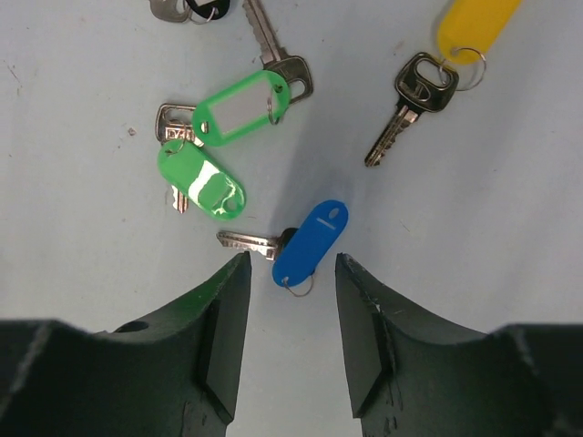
Is the green key at 197,177 over 50 millimetres wide? Answer yes or no. No
Which direction, right or left, gets the yellow-tagged key at 472,25 over to the blue key at 321,229? Left
To get to the green key at 197,177, what vertical direction in the photo does the yellow-tagged key at 472,25 need to move in? Down
Is the yellow-tagged key at 472,25 positioned on the right or on the left of the green key at 197,177, as seen in the image? Right
Starting from the yellow-tagged key at 472,25, which way in the image do you go to reach the blue key at 321,229: up or down? Down
